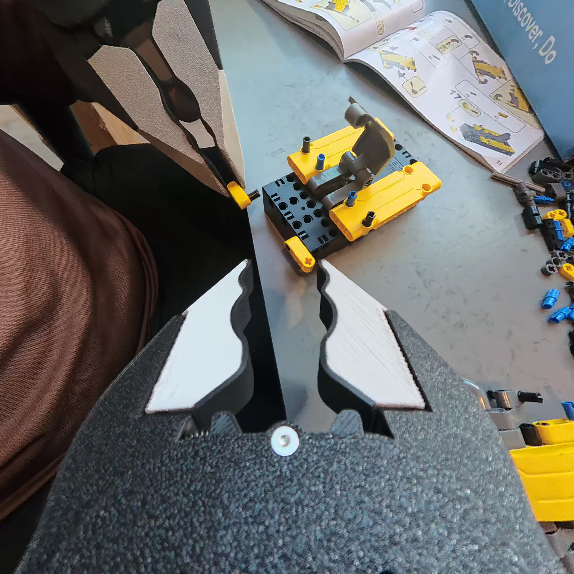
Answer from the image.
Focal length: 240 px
Compute the norm of the vector from point [258, 261] to point [43, 294]. (in cm) Answer in JSON.

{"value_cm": 14.1}

In this photo, does point [314, 114] lie less than 40 cm from the point the shot was taken from? Answer in JSON.

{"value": true}

Is point [63, 284] in excess of 40 cm from the lens? Answer in JSON.

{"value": false}

Which is the closer of the two, point [218, 390] or point [43, 294]? Answer in JSON.

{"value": "point [218, 390]"}

Using depth, how far is point [271, 310] from point [327, 388]? (in cm) Answer in JSON.

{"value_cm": 8.6}

point [271, 310] or point [327, 388] nearer to camera
Answer in JSON.

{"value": "point [327, 388]"}

